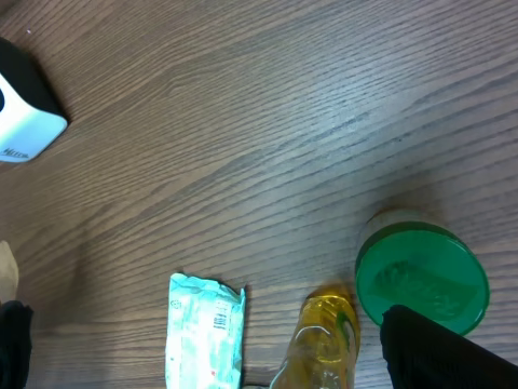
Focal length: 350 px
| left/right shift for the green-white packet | Left: 0.3 in. |
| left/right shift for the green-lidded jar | Right: 4.4 in. |
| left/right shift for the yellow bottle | Right: 2.4 in. |
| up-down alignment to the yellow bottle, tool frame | Down: 4.4 in. |
